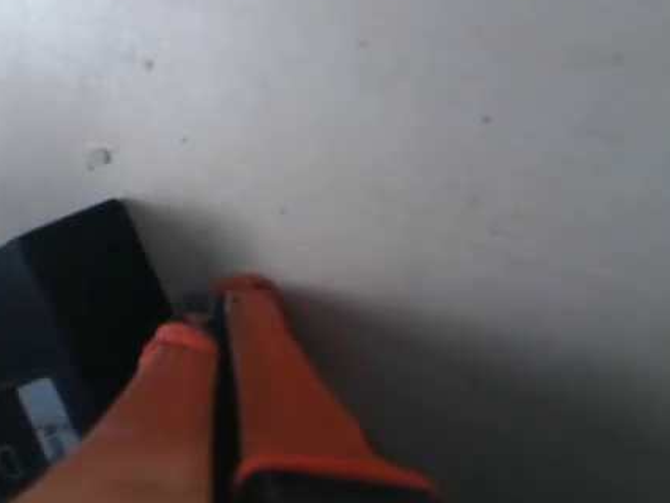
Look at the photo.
L/R of the white barcode label seen at column 41, row 404 w.r.t. gripper: left
the white barcode label seen at column 41, row 404 vertical misalignment, end effector frame (centimeters; positive means down): 0.4
